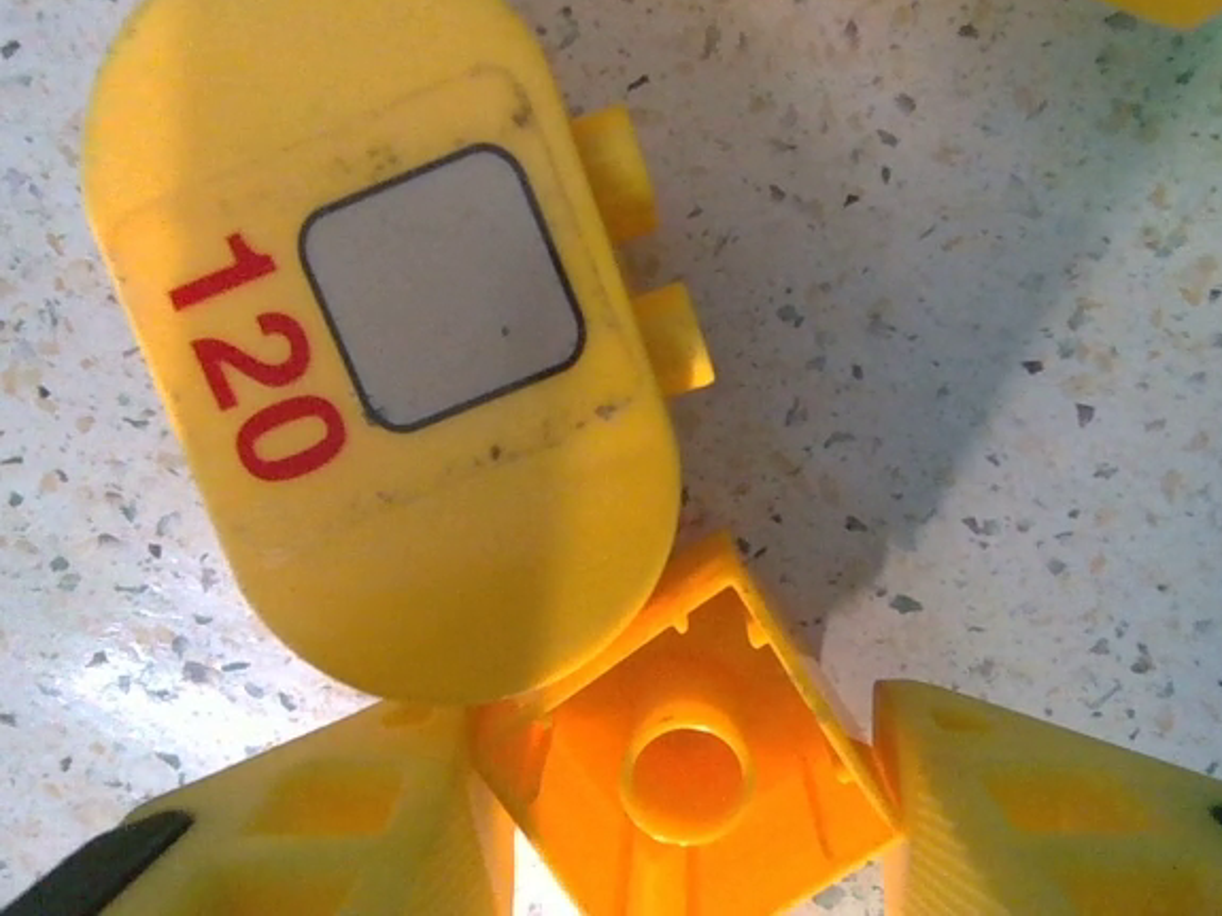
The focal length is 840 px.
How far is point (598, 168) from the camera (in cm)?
7.0
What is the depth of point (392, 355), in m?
0.07
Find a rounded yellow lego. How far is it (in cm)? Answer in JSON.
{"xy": [351, 224], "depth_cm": 6.5}
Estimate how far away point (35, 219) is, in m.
0.10
